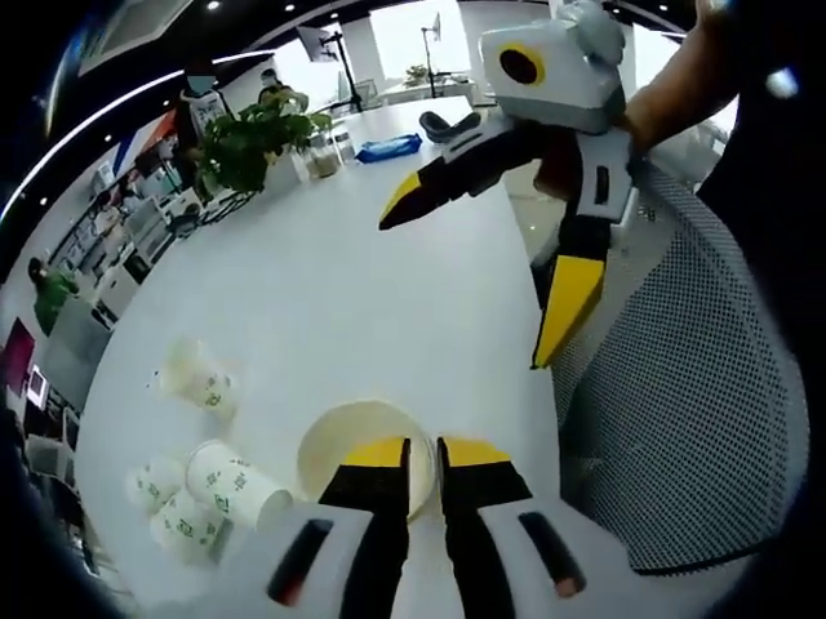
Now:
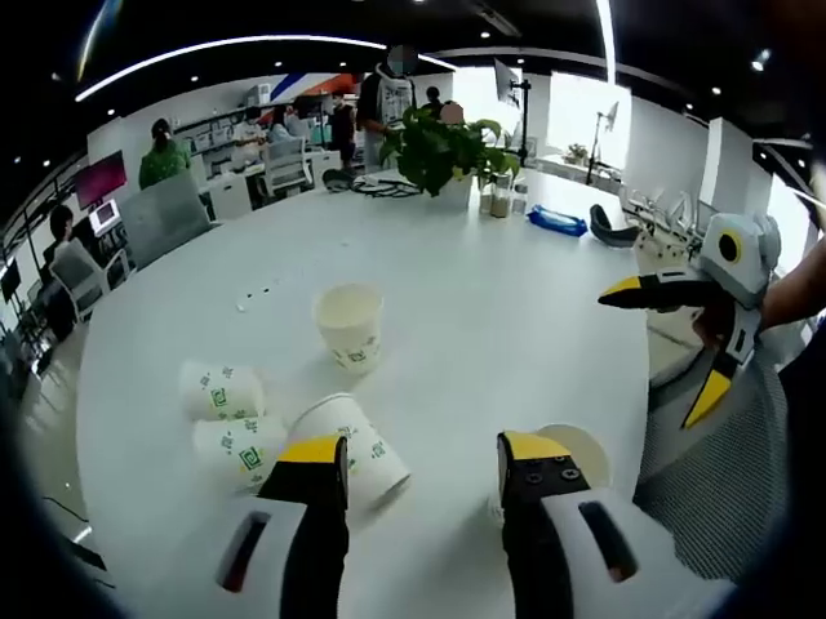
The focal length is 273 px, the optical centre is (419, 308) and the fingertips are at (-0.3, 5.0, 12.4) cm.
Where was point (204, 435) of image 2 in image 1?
[155, 525]
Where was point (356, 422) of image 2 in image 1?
[220, 464]
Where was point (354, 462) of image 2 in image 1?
[228, 500]
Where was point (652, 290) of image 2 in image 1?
[444, 178]
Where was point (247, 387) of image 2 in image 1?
[168, 471]
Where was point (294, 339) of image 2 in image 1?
[176, 409]
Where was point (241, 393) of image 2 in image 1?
[167, 478]
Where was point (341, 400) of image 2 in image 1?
[204, 450]
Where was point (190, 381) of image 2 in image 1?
[132, 489]
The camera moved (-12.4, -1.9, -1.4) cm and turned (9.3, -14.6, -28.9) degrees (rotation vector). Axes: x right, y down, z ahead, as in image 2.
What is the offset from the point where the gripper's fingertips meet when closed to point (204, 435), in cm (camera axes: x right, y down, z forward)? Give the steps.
Same point in image 1: (155, 525)
Lens distortion: too large to triangulate
Estimated depth: about 15.0 cm
Right of the camera: about -17.3 cm
Down from the camera: about 10.2 cm
From the fingertips = (right, down, depth) - fingertips = (-17.3, 10.2, 15.0) - (-0.3, 5.0, 12.4) = (-17.0, 5.2, 2.6) cm
Between the fingers? no
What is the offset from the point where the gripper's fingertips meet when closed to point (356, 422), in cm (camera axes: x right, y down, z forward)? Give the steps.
Same point in image 1: (220, 464)
Lens distortion: too large to triangulate
Estimated depth: about 19.1 cm
Right of the camera: about -4.8 cm
Down from the camera: about 8.7 cm
From the fingertips = (right, down, depth) - fingertips = (-4.8, 8.7, 19.1) - (-0.3, 5.0, 12.4) = (-4.5, 3.7, 6.7) cm
Between the fingers? no
